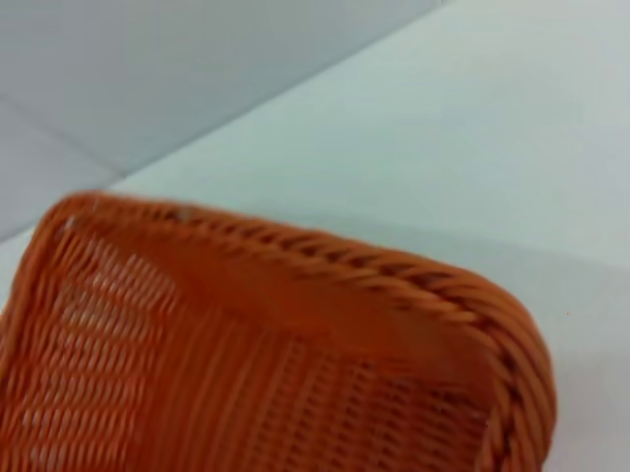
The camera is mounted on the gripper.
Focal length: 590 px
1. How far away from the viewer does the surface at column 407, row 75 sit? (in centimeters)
Its depth is about 40.8 cm.
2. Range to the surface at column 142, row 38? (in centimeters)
Estimated at 42.7 cm.
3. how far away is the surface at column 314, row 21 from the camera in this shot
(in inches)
About 16.5 in from the camera.
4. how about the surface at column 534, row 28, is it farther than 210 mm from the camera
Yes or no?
Yes.
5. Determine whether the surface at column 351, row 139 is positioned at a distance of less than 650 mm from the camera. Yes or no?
Yes.
